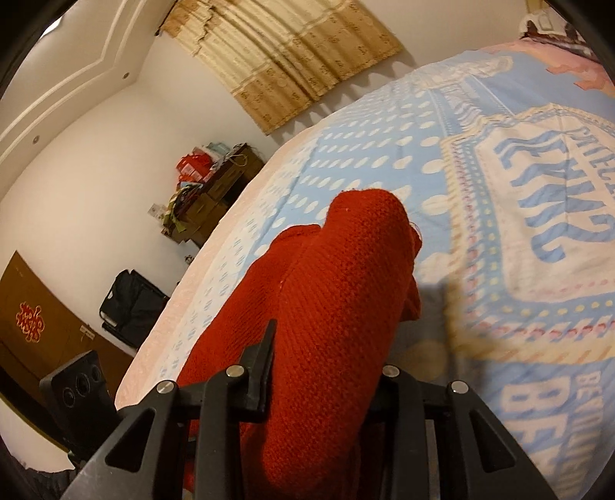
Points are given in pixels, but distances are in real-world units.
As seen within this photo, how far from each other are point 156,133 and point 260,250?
2.72 m

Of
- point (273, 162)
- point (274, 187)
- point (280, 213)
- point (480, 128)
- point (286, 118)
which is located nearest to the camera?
point (480, 128)

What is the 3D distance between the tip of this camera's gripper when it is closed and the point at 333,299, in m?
0.07

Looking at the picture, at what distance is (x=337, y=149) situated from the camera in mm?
513

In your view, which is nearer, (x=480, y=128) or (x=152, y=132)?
(x=480, y=128)

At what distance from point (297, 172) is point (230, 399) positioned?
1.974 ft

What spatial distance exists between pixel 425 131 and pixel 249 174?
2.20 m

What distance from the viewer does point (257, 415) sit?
0.202ft

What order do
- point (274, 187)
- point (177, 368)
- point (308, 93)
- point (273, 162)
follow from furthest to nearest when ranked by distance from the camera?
point (308, 93), point (273, 162), point (274, 187), point (177, 368)

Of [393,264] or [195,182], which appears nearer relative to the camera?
[393,264]

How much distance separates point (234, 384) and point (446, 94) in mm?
559

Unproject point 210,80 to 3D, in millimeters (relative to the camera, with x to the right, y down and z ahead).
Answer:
(-995, -1866, 1684)

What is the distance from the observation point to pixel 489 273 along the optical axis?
0.401ft

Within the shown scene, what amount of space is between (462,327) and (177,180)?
8.915ft

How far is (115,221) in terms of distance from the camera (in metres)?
1.64

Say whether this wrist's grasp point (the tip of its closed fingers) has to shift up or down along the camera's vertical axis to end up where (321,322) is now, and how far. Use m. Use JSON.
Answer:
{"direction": "up", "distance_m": 0.020}

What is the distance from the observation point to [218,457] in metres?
0.04

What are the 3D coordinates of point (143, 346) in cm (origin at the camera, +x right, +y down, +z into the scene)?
(-57.8, 28.1, 63.8)

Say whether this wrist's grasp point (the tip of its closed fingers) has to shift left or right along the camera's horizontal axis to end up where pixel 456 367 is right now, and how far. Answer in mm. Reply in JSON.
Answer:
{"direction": "right", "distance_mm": 81}

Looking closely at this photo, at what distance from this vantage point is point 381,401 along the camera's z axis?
0.215 ft

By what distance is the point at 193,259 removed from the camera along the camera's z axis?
207.7 centimetres

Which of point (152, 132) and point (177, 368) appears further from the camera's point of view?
point (152, 132)

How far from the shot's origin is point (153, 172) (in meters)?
1.95

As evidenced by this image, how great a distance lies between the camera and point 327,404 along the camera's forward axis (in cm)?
5.7

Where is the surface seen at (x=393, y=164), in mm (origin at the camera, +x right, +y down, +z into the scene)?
(116, -140, 292)

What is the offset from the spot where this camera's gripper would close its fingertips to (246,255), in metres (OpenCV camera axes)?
(-0.126, -0.056, 0.333)

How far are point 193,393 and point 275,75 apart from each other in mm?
2206
